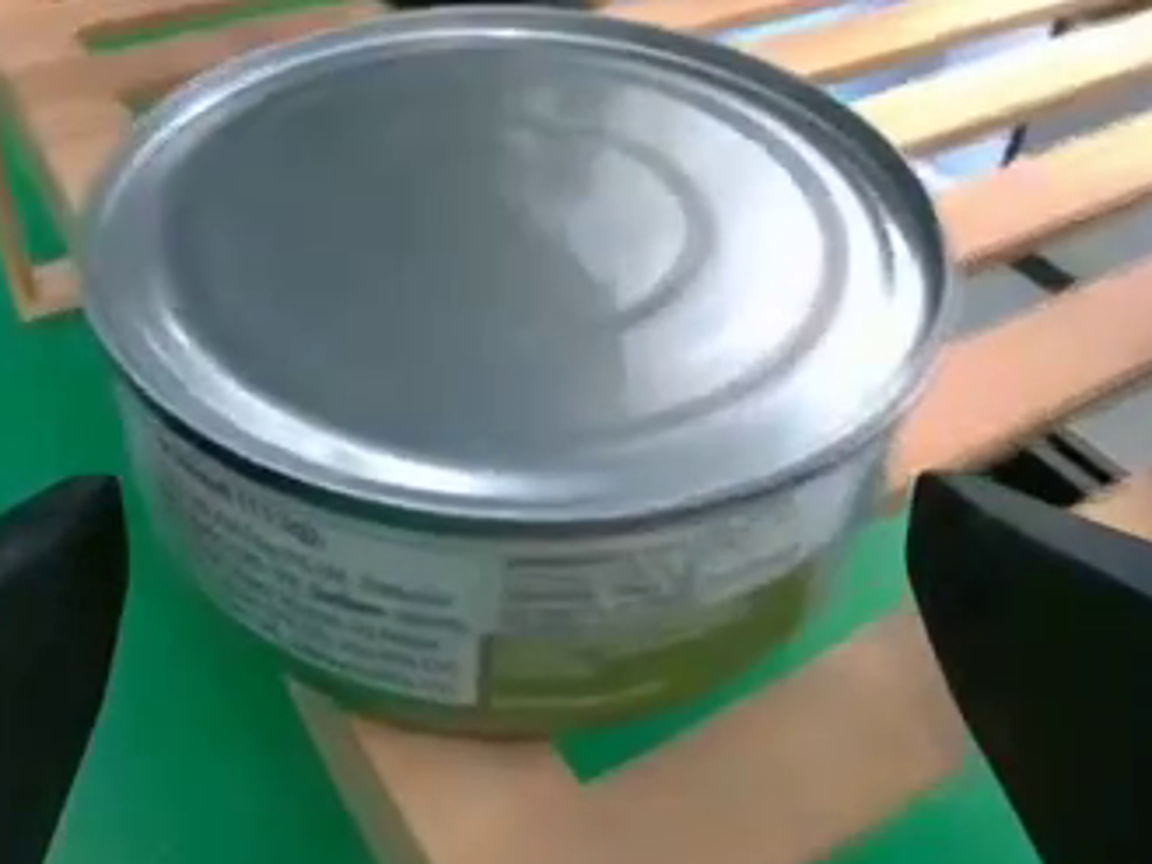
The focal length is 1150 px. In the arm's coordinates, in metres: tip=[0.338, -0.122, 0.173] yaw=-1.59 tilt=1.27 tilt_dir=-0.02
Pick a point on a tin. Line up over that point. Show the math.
Tin: at (516, 264)
Going straight down, the gripper lands at: (526, 520)
Offset right in the image ≈ -0.001 m
Offset up in the image ≈ 0.017 m
Image right, in the arm's axes = (cos(yaw), sin(yaw)) = (cos(-1.59), sin(-1.59)) = (-0.019, -1.000)
Image up, in the arm's axes = (-sin(yaw), cos(yaw)) = (1.000, -0.019)
Move = offset right × image right + offset up × image up = -0.001 × (-0.019, -1.000) + 0.017 × (1.000, -0.019) = (0.017, 0.001) m
Goal = tip + move = (0.338, -0.122) + (0.017, 0.001) = (0.355, -0.121) m
Length of the move = √(0.017² + 0.001²) = 0.017 m
Already lined up (within 0.02 m)? 0.017 < 0.02, so yes
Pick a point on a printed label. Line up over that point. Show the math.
Printed label: at (390, 603)
Going straight down, the gripper lands at: (526, 520)
Offset right in the image ≈ -0.013 m
Offset up in the image ≈ -0.013 m
Image right, in the arm's axes = (cos(yaw), sin(yaw)) = (cos(-1.59), sin(-1.59)) = (-0.019, -1.000)
Image up, in the arm's axes = (-sin(yaw), cos(yaw)) = (1.000, -0.019)
Move = offset right × image right + offset up × image up = -0.013 × (-0.019, -1.000) + (-0.013) × (1.000, -0.019) = (-0.013, 0.013) m
Goal = tip + move = (0.338, -0.122) + (-0.013, 0.013) = (0.325, -0.109) m
Length of the move = √((-0.013)² + 0.013²) = 0.018 m
Already lined up (within 0.02 m)? 0.018 < 0.02, so yes
